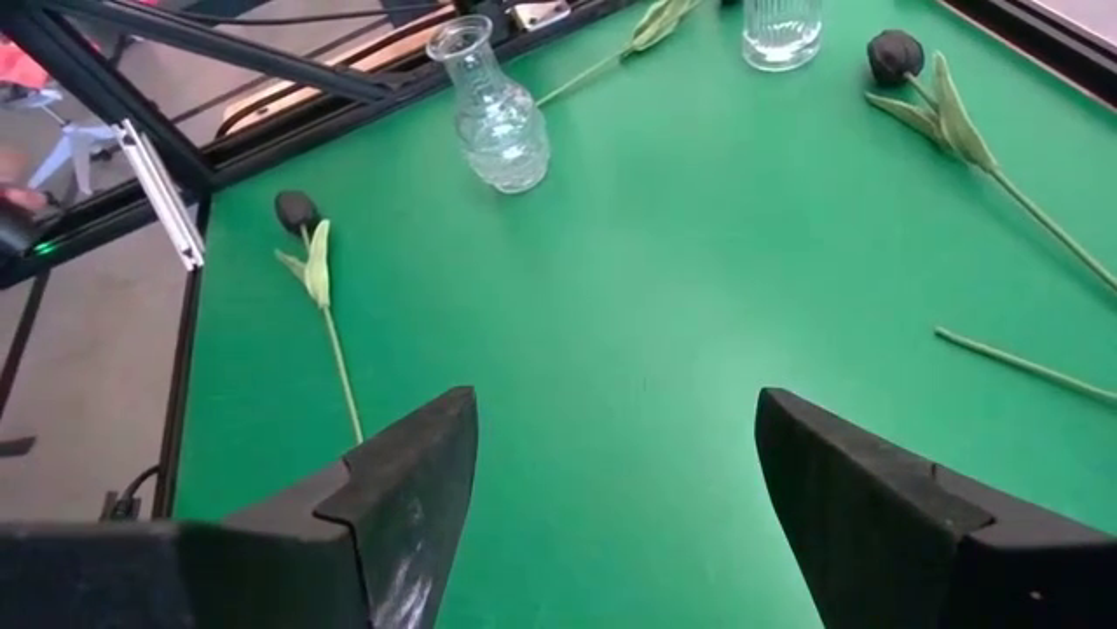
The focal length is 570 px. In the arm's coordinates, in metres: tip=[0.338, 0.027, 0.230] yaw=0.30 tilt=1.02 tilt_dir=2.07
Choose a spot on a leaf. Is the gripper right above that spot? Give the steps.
Leaf: pixel (960, 133)
Going straight down, the gripper lands at: (722, 609)
Offset right in the image ≈ 0.205 m
Offset up in the image ≈ 0.279 m
Image right, in the arm's axes = (cos(yaw), sin(yaw)) = (cos(0.30), sin(0.30)) = (0.955, 0.296)
Image up, in the arm's axes = (-sin(yaw), cos(yaw)) = (-0.296, 0.955)
Move = offset right · image right + offset up · image up = 0.205 · (0.955, 0.296) + 0.279 · (-0.296, 0.955) = (0.113, 0.327) m
Goal = tip + move = (0.338, 0.027) + (0.113, 0.327) = (0.451, 0.354) m
Distance to move = √(0.113² + 0.327²) = 0.346 m
Lined up (within 0.02 m)? 0.346 ≥ 0.02, so no
